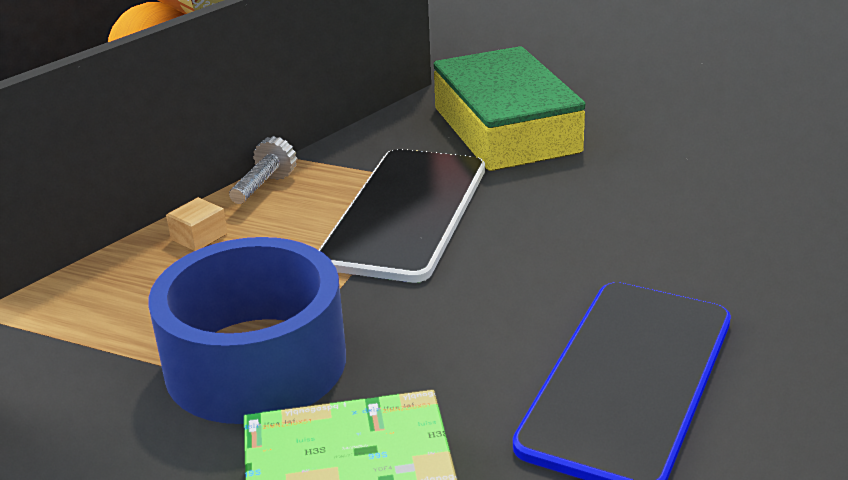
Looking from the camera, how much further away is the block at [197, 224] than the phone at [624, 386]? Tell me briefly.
5.0 inches more distance.
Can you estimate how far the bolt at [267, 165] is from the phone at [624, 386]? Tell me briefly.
Around 11.8 inches.
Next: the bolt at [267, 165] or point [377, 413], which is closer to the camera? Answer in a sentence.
Point [377, 413] is closer to the camera.
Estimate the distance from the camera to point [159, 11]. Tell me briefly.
30.4 inches from the camera.
